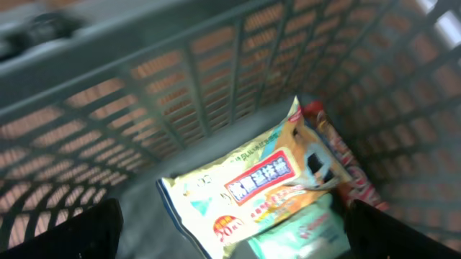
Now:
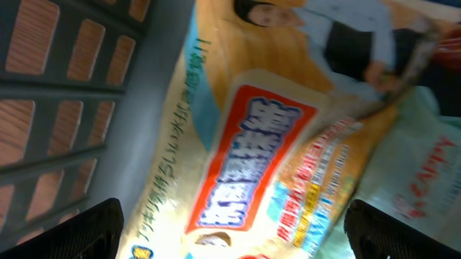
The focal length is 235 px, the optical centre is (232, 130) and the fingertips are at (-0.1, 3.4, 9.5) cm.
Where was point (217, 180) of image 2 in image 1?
[249, 174]
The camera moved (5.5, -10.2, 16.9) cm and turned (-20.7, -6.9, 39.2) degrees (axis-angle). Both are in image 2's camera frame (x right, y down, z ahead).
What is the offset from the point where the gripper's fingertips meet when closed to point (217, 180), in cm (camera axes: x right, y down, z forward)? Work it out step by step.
In image 1: (249, 174)
Lens distortion: small
Corrected for the turn = (249, 174) rotated by (20.7, 6.9, -39.2) degrees = (272, 64)
Parallax in y = 64 − 180 = -116 px
Pixels from centre = 64 − 130 = -66 px
Depth = (focal length × move down − pixels from centre × move ahead) ÷ parallax = (235 × (-10.2) − (-66) × 16.9) ÷ (-116) = (-2397 − (-1115.4)) ÷ (-116) = -1281.6 ÷ (-116) = 11.0 cm
Right of the camera = (x − centre x) × depth ÷ focal length = (217 − 232) × 11.0 ÷ 235 = -0.7 cm
Down from the camera = (y − centre y) × depth ÷ focal length = (180 − 130) × 11.0 ÷ 235 = 2.3 cm
Offset = (right, down, depth) − fingertips = (-0.7, 2.3, 11.0) − (-0.1, 3.4, 9.5) = (-0.6, -1.1, 1.5) cm
Would closing now pinch that exact spot? no
